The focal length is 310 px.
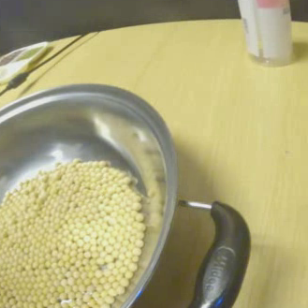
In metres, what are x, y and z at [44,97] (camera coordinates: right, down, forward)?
(-0.106, -0.066, 0.277)

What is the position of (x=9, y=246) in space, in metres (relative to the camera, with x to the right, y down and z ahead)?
(-0.135, 0.092, 0.242)

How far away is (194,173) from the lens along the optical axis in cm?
26.9

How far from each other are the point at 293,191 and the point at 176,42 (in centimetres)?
35.8

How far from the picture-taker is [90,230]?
0.766 ft

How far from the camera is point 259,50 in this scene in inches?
13.98

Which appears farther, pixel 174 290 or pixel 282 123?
pixel 282 123

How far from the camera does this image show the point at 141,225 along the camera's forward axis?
0.729 ft

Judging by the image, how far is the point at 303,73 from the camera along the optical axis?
34.1cm

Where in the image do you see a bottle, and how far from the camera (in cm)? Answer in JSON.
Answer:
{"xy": [261, 6], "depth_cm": 30.0}

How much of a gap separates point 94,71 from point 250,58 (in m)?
0.242

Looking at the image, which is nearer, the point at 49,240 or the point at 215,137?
the point at 49,240

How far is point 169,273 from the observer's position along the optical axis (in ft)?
0.674

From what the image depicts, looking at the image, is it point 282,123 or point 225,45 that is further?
point 225,45

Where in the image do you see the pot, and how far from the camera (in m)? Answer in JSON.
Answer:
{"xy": [34, 231], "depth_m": 0.247}

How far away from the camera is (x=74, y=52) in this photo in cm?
56.6

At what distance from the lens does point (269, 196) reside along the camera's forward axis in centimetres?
23.2

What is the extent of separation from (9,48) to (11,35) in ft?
0.168

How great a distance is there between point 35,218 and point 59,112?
116mm
